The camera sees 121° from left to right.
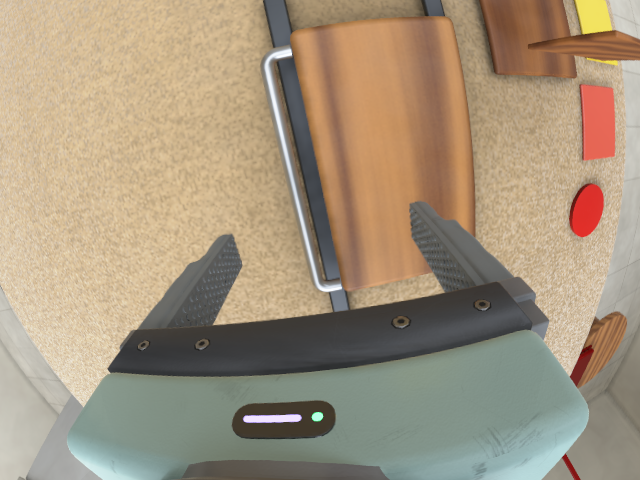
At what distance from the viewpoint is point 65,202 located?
0.241m

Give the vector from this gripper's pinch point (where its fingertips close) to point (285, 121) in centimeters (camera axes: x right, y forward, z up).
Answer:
(-2.4, 0.5, 7.7)

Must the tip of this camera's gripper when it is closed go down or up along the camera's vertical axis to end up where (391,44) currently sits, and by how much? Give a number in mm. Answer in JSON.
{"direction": "up", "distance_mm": 139}

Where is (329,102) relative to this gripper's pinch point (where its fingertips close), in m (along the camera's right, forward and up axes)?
(0.005, 0.014, 0.095)

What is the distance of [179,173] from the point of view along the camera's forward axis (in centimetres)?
24.1

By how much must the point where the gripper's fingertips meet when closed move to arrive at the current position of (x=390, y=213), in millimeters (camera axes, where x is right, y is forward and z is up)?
(55, 49, 18)

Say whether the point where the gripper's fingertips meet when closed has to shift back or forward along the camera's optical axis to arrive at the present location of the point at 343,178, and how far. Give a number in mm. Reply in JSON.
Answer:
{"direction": "forward", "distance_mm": 36}

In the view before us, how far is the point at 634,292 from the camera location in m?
1.353

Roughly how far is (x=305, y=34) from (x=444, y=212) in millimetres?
177

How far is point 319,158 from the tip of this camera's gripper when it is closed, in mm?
65

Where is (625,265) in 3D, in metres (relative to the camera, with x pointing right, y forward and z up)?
(1.985, 1.236, -0.166)

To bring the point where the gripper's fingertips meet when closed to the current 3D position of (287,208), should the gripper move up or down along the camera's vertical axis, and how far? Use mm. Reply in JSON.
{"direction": "up", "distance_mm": 25}

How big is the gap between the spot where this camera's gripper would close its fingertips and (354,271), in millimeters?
79

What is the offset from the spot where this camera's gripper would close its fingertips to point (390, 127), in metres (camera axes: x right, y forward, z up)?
(0.051, 0.023, 0.080)

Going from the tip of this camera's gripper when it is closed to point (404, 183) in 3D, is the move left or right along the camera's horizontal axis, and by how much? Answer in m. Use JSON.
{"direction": "right", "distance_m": 0.064}

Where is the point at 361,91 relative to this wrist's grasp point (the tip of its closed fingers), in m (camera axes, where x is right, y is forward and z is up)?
(0.028, 0.011, 0.104)

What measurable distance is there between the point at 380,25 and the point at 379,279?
206mm

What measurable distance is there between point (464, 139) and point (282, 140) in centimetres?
14.2

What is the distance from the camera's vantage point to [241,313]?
0.300 m

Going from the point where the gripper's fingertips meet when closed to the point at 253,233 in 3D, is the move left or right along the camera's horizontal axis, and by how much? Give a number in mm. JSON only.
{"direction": "left", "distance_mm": 61}
